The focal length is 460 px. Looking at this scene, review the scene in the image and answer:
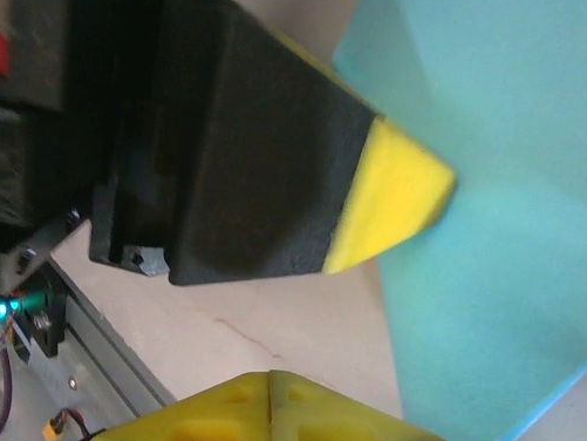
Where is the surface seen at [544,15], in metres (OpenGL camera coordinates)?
(0.054, 0.044, -0.104)

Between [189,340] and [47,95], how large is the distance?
0.171m

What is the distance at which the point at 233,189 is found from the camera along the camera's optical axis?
0.094 m

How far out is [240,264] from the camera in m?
0.100

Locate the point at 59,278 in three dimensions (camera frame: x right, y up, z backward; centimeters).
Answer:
(-16.7, -4.1, -31.6)

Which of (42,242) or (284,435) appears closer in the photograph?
(284,435)

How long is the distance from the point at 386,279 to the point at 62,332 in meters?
0.280

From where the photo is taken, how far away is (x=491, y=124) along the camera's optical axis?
114 millimetres

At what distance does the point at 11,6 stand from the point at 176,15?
0.105 ft

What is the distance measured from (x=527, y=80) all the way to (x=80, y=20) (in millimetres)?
94

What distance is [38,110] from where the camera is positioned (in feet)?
0.218

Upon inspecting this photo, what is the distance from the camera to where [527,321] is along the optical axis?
11.5cm

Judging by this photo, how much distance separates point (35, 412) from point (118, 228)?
15.75 inches

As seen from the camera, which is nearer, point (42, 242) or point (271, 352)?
point (42, 242)

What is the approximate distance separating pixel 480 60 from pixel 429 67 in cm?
1.3

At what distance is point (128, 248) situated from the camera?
0.355ft

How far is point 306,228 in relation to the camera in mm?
97

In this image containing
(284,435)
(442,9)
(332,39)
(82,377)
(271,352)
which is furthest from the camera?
(82,377)

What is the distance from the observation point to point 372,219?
0.100 meters

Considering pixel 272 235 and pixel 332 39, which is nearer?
pixel 272 235

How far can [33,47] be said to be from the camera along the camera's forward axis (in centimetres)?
6.2

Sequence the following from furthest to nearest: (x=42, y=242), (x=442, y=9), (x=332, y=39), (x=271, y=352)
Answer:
(x=271, y=352) → (x=332, y=39) → (x=442, y=9) → (x=42, y=242)

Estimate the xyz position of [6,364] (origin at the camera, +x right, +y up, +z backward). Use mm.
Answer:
(-274, -137, -417)
